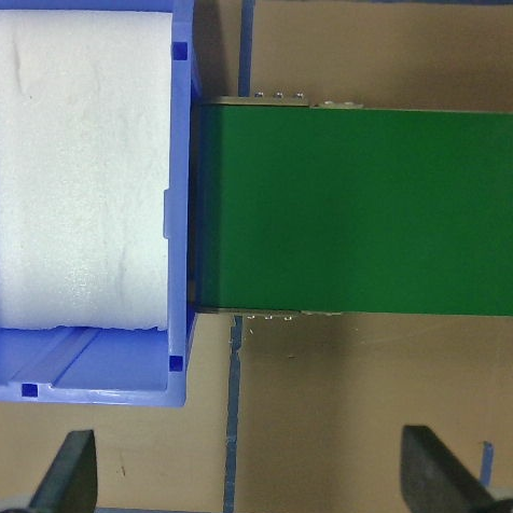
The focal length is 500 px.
**What horizontal-and-vertical displacement aligns the gripper with the foam? Measure in meters. Format: JSON Positive means right and down.**
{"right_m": -0.118, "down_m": -0.170}

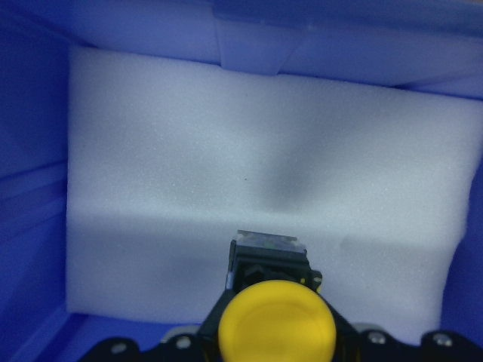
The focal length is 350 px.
**What horizontal-and-vertical displacement aligns the gripper with the foam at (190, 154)? Measure in meters. Format: JSON Use signs: + is right and down.**
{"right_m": -0.046, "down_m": -0.070}

